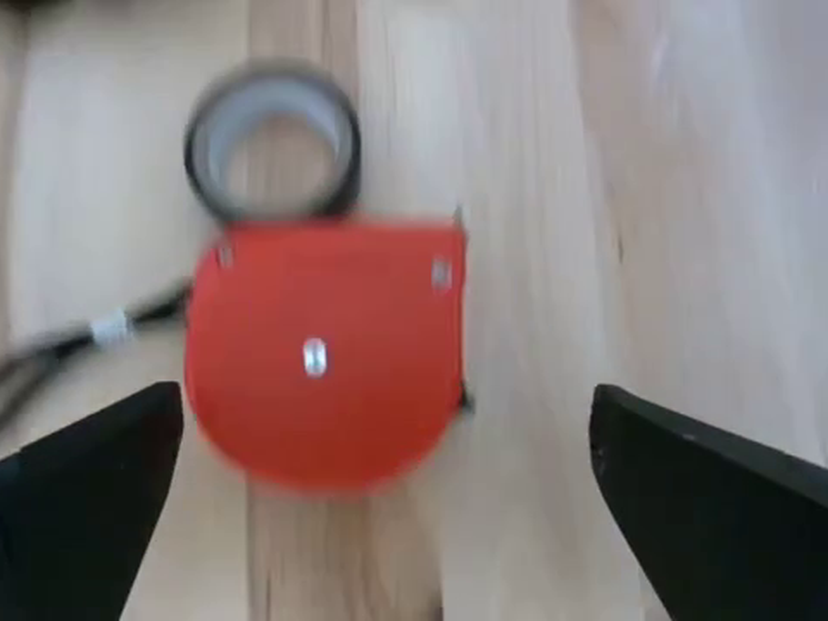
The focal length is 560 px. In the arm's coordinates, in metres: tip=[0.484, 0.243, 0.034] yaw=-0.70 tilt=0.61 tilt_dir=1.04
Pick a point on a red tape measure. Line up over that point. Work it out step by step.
Red tape measure: pixel (321, 352)
Spot straight below the gripper: (391, 414)
Offset right in the image ~ -0.015 m
Offset up in the image ~ 0.013 m
Image right, in the arm's axes = (cos(yaw), sin(yaw)) = (cos(-0.70), sin(-0.70)) = (0.765, -0.644)
Image up, in the arm's axes = (-sin(yaw), cos(yaw)) = (0.644, 0.765)
Move = offset right * image right + offset up * image up = -0.015 * (0.765, -0.644) + 0.013 * (0.644, 0.765) = (-0.003, 0.020) m
Goal = tip + move = (0.484, 0.243) + (-0.003, 0.020) = (0.481, 0.263) m
Length of the move = sqrt((-0.003)**2 + 0.020**2) = 0.02022 m
Lined up before the move (within 0.02 m)? 0.02022 >= 0.02, so no
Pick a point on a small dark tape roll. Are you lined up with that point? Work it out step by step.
Small dark tape roll: pixel (275, 156)
Spot straight below the gripper: (391, 414)
Offset right in the image ~ -0.030 m
Offset up in the image ~ 0.068 m
Image right, in the arm's axes = (cos(yaw), sin(yaw)) = (cos(-0.70), sin(-0.70)) = (0.765, -0.644)
Image up, in the arm's axes = (-sin(yaw), cos(yaw)) = (0.644, 0.765)
Move = offset right * image right + offset up * image up = -0.030 * (0.765, -0.644) + 0.068 * (0.644, 0.765) = (0.021, 0.071) m
Goal = tip + move = (0.484, 0.243) + (0.021, 0.071) = (0.505, 0.314) m
Length of the move = sqrt(0.021**2 + 0.071**2) = 0.074 m
Lined up (within 0.02 m)? 0.074 >= 0.02, so no
